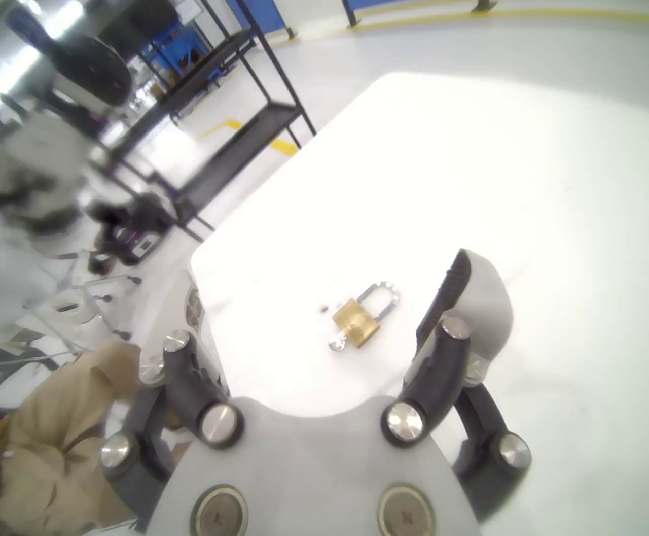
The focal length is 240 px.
* **true distance pixel (280, 156) to pixel (315, 362):** 1.793 m
* **pixel (542, 93)–the key at (337, 343) distance:** 0.415 m
* **depth excess of pixel (280, 156) over pixel (307, 248):** 1.443 m
* **Euclidean pixel (405, 101)–pixel (230, 179):** 0.913 m
* **camera-nearest of the key at (337, 343) and pixel (532, 361):** pixel (532, 361)
